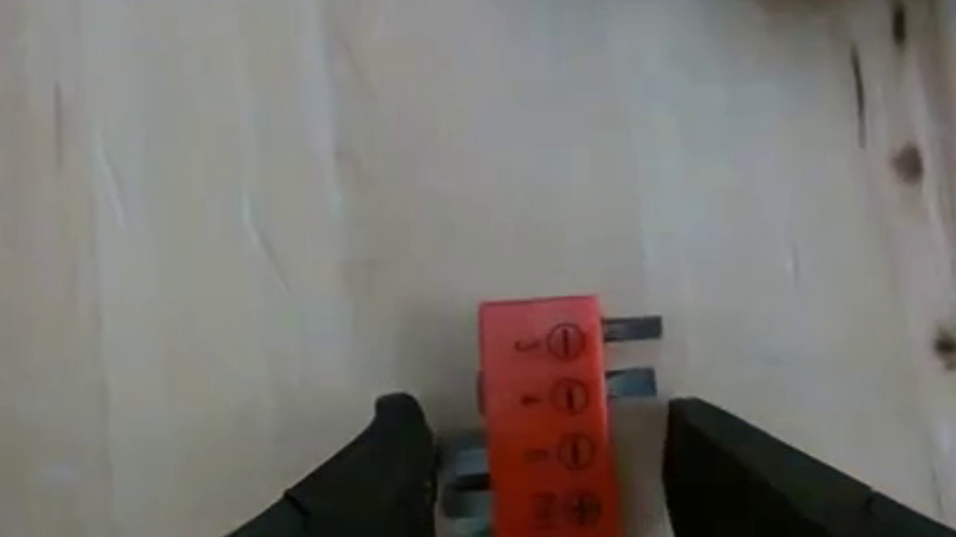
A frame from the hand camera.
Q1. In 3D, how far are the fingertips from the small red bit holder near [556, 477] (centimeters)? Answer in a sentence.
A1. Measured from the fingertips, the small red bit holder near [556, 477] is 1.5 cm away.

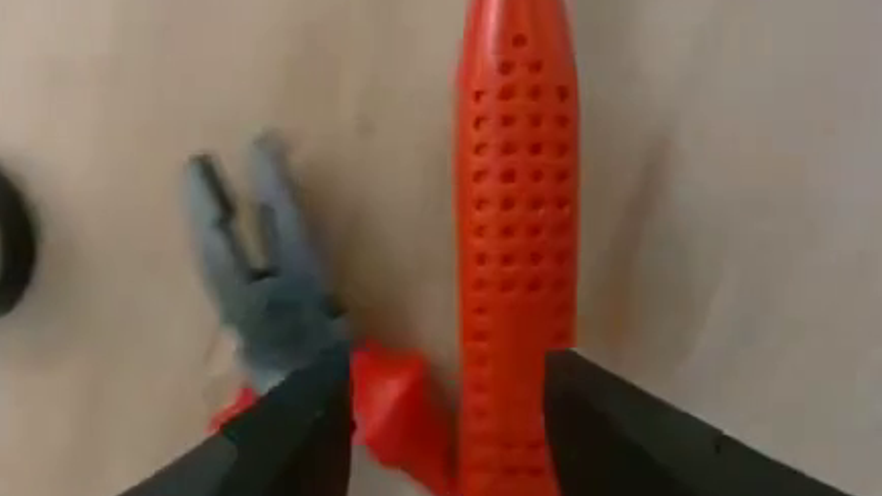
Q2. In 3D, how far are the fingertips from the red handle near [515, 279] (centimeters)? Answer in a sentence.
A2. Measured from the fingertips, the red handle near [515, 279] is 2.4 cm away.

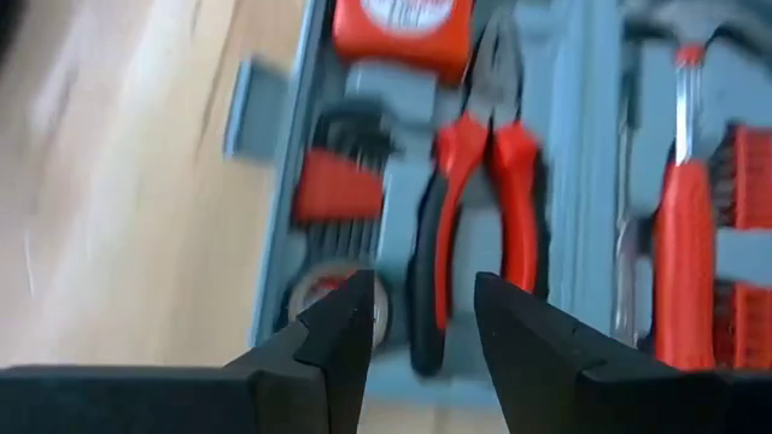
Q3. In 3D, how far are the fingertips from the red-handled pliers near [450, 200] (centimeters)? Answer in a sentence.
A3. Measured from the fingertips, the red-handled pliers near [450, 200] is 6.3 cm away.

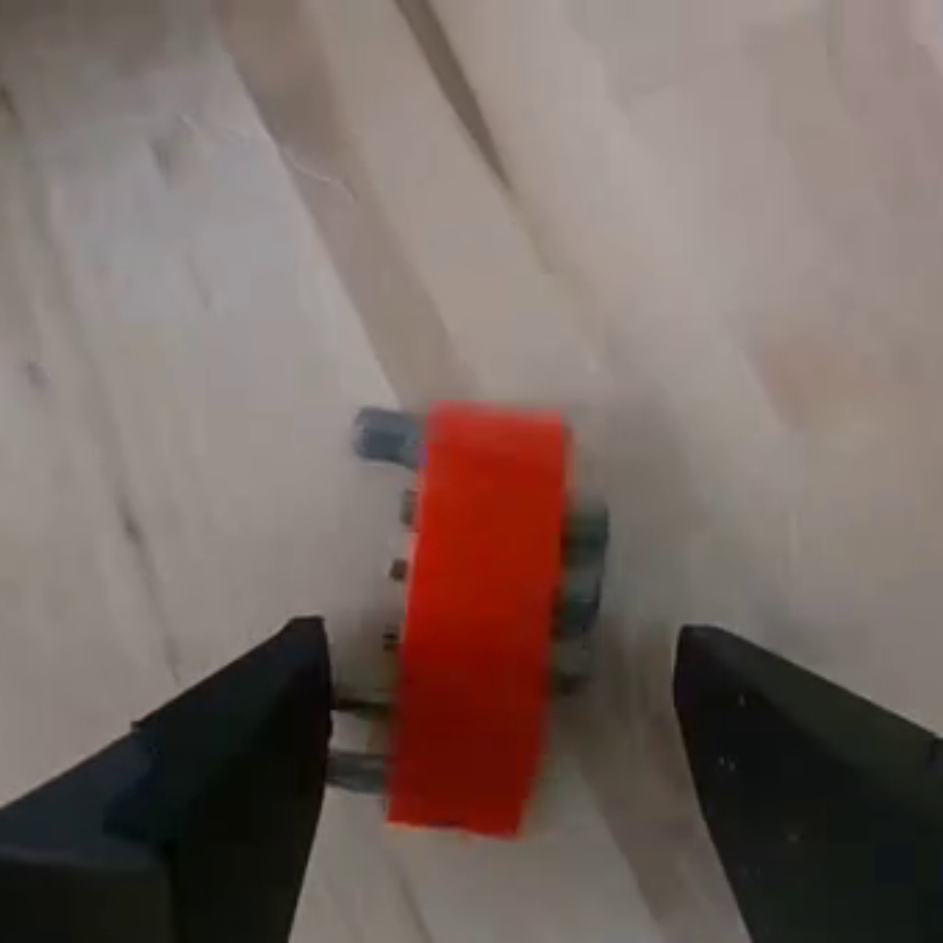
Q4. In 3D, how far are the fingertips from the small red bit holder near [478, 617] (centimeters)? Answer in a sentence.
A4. Measured from the fingertips, the small red bit holder near [478, 617] is 1.2 cm away.

